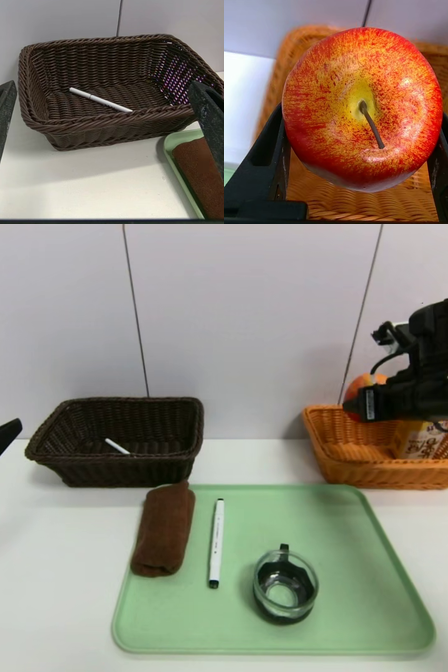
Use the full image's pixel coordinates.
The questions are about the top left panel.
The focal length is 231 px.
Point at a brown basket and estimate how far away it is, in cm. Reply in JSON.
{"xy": [119, 124], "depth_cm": 29.0}
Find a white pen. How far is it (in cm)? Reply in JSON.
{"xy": [99, 100], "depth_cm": 42.9}
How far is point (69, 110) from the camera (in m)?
0.42
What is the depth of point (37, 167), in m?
0.34
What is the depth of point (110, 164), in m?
0.35
